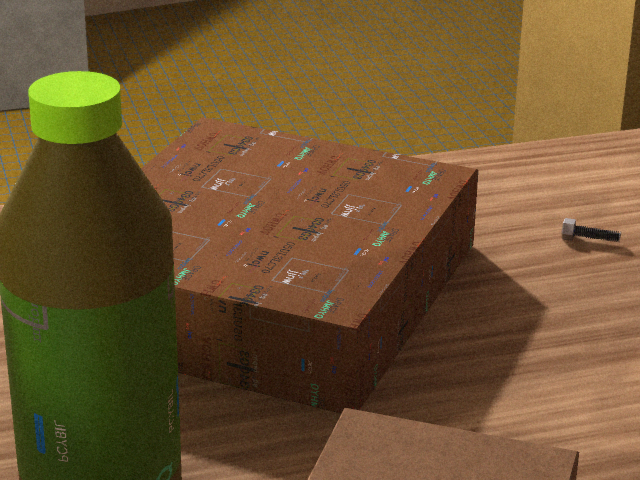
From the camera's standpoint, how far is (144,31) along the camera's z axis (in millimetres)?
2785

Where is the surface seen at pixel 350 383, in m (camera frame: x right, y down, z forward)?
(0.012, 0.058, 0.627)

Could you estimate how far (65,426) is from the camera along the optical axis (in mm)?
541

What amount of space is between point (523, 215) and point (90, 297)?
0.331 m

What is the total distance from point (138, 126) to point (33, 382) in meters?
1.913

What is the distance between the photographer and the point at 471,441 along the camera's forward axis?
0.566 m

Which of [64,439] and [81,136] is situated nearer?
[81,136]

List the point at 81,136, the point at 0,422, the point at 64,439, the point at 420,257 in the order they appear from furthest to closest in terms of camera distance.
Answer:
the point at 420,257 > the point at 0,422 > the point at 64,439 > the point at 81,136

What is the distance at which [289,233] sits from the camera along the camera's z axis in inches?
26.88

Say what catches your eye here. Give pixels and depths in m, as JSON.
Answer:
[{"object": "box", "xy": [305, 257], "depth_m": 0.664}, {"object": "bolt", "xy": [587, 232], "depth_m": 0.765}]

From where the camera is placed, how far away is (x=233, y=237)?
679 mm

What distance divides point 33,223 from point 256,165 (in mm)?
240

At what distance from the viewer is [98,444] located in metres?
0.545

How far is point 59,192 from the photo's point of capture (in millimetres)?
510

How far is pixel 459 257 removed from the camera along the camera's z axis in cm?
74.1

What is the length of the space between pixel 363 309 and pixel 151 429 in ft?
0.375

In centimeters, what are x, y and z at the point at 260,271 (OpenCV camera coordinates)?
(-2.5, 1.3, 65.3)

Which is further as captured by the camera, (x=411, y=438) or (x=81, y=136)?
(x=411, y=438)
